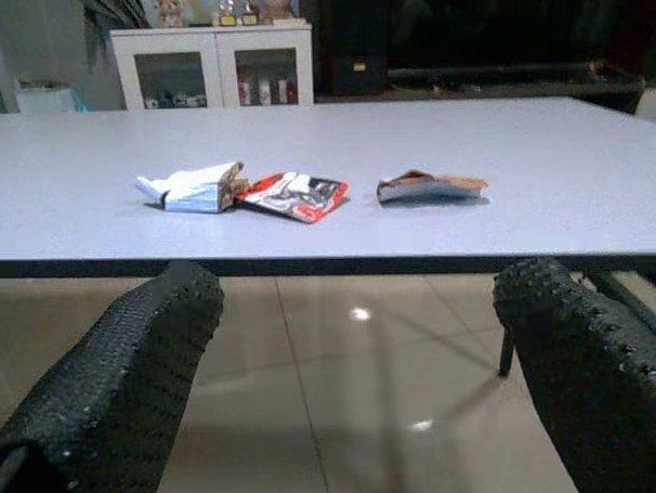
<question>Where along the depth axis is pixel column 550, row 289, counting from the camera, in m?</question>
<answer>About 0.085 m.</answer>
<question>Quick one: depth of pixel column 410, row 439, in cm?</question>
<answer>About 95.6 cm.</answer>
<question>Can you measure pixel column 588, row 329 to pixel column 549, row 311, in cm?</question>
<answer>About 1.1 cm.</answer>
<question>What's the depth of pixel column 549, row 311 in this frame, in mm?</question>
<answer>About 83 mm.</answer>
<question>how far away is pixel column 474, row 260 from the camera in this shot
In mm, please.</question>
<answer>About 298 mm.</answer>
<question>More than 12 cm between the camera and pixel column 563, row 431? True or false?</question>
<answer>False.</answer>
